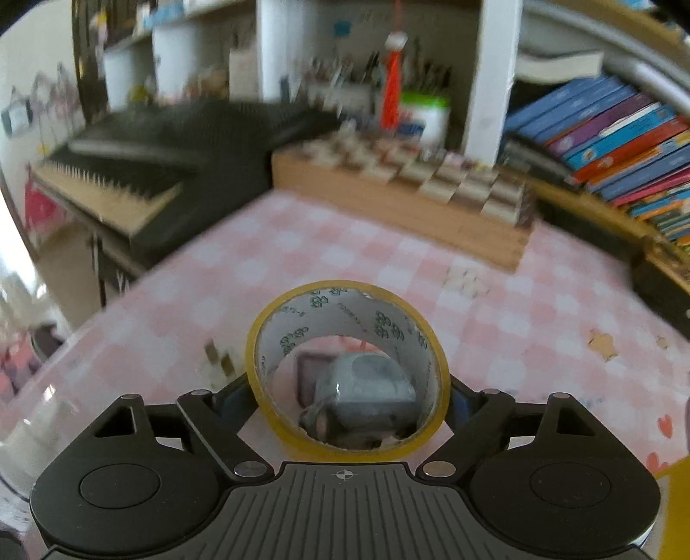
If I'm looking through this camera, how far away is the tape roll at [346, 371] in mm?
It's roughly 116 mm from the lens.

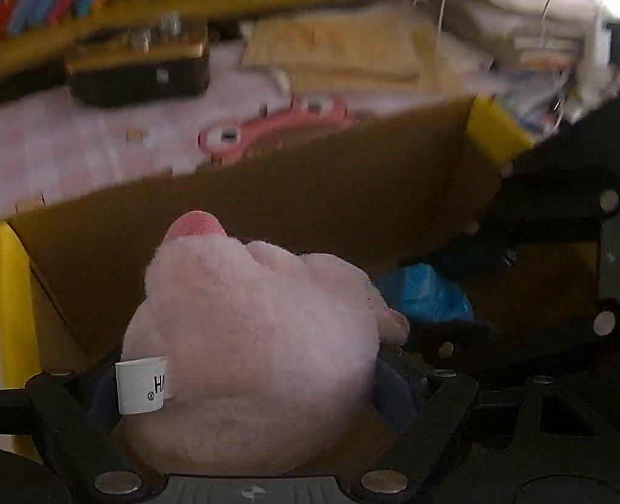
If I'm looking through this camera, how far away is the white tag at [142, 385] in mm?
It's roughly 97 mm from the lens.

